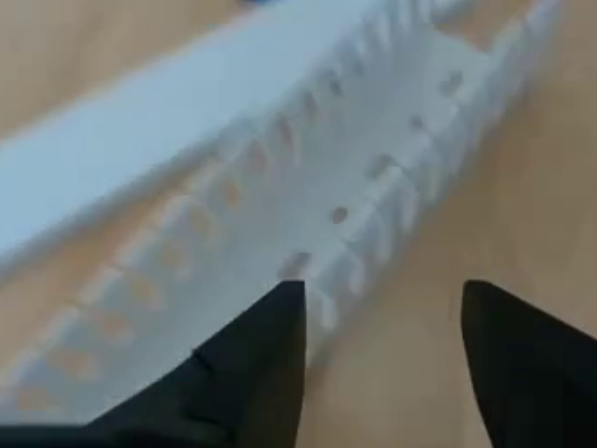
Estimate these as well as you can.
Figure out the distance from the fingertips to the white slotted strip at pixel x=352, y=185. roughly 11.1 centimetres
